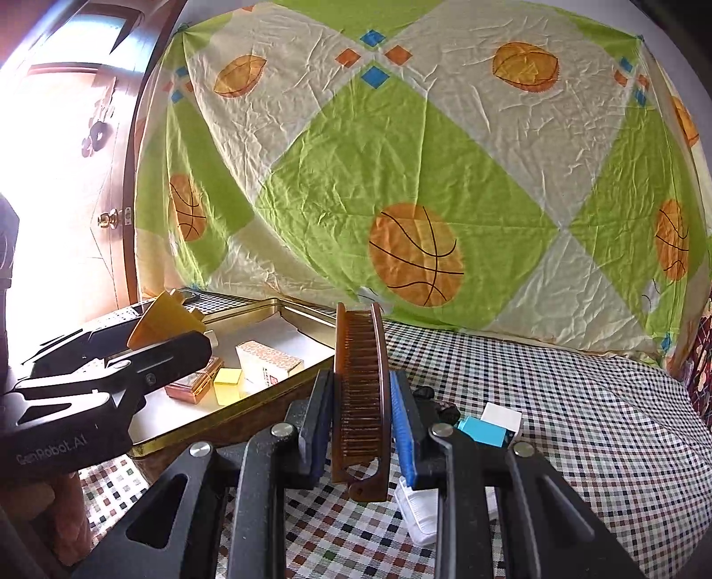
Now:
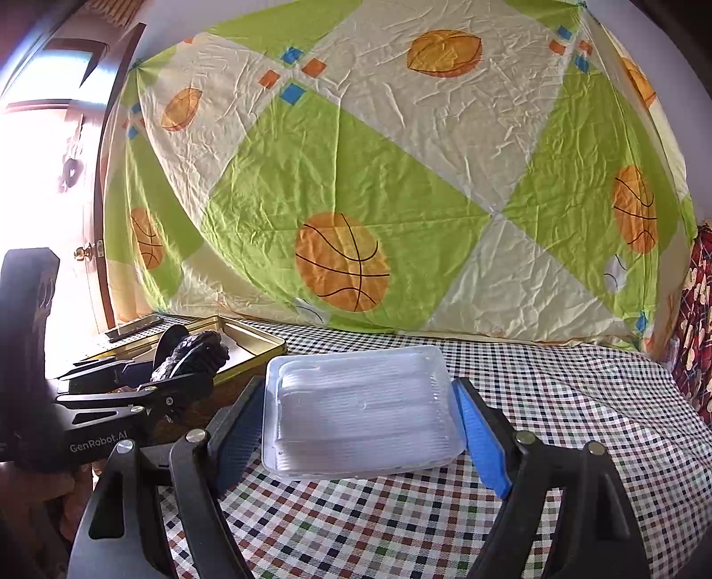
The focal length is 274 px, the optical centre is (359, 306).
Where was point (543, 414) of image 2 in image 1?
[596, 415]
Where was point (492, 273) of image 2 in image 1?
[554, 283]
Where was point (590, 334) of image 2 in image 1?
[624, 348]
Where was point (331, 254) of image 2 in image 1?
[408, 246]
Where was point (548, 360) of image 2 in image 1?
[592, 368]
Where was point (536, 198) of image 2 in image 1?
[597, 219]
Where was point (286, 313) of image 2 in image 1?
[344, 300]
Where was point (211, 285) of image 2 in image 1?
[261, 264]
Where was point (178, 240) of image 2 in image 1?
[226, 213]
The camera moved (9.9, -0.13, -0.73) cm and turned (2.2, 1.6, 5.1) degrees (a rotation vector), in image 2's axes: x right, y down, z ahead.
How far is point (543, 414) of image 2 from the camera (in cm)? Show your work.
Same point in image 1: (596, 415)
Lens distortion: too large to triangulate
Estimated depth ≈ 23.4 cm
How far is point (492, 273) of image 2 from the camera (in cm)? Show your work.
Same point in image 1: (554, 283)
Lens distortion: too large to triangulate
Estimated depth ≈ 37.6 cm
